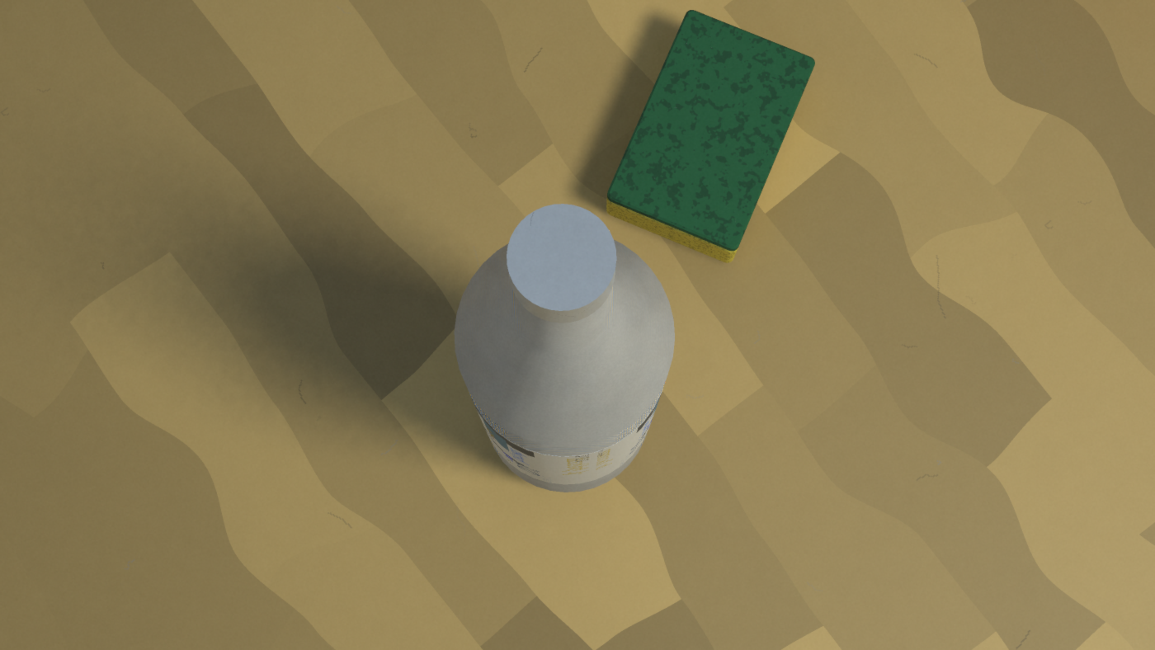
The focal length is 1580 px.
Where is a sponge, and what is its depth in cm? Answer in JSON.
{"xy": [709, 135], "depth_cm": 71.9}
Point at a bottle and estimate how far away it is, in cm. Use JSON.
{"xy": [565, 349], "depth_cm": 48.1}
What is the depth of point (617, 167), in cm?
74.7
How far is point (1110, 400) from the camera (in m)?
0.726
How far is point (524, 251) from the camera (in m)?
0.430
